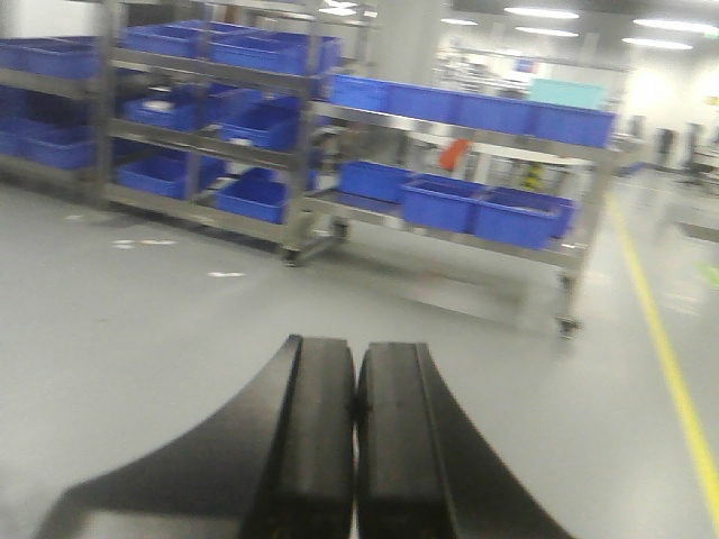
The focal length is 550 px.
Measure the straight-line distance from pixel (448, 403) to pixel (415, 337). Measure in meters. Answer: Around 2.278 meters.
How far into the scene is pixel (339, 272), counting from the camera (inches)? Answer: Around 113.9 inches.
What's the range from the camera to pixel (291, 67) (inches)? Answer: Around 106.5 inches.
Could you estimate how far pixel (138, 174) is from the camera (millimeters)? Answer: Around 3001 millimeters.
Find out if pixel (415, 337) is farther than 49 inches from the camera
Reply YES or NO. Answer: YES.
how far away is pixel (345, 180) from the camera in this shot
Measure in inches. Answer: Around 118.4 inches.
